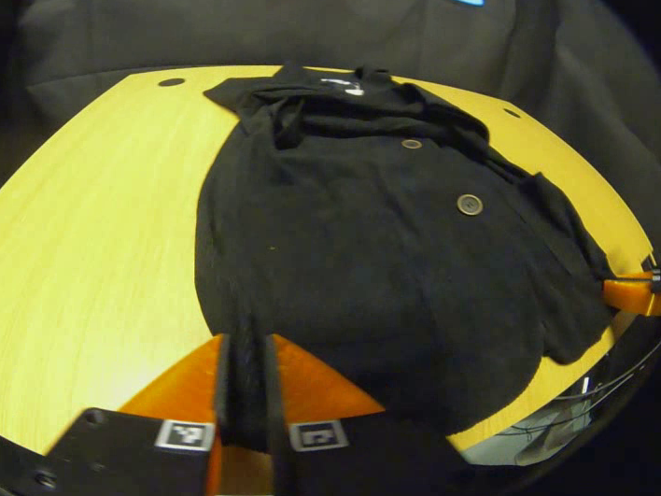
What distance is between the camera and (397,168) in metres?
0.248

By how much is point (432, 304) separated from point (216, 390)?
4.86 inches

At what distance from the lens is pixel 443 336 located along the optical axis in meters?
0.149

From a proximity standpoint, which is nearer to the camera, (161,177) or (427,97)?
(161,177)

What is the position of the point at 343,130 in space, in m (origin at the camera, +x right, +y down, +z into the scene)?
(0.018, -0.131, 0.275)

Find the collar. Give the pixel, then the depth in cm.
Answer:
(349, 80), 44.4 cm

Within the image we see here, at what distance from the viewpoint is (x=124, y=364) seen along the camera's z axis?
0.110 m

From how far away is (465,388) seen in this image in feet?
0.422

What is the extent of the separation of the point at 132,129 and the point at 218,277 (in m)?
0.268

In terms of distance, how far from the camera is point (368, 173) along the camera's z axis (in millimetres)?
237

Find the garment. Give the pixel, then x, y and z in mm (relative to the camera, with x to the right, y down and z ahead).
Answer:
[373, 244], at (28, -2, 187)

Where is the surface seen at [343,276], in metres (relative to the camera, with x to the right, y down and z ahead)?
(0.008, 0.018, 0.167)

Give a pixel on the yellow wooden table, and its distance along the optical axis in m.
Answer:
[74,253], 0.142 m

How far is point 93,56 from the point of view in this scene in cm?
44.3

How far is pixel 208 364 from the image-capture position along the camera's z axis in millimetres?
101

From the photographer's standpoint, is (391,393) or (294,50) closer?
(391,393)

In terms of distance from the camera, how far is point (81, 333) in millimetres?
112

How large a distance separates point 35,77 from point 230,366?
1038 mm

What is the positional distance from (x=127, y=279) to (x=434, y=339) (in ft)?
0.584
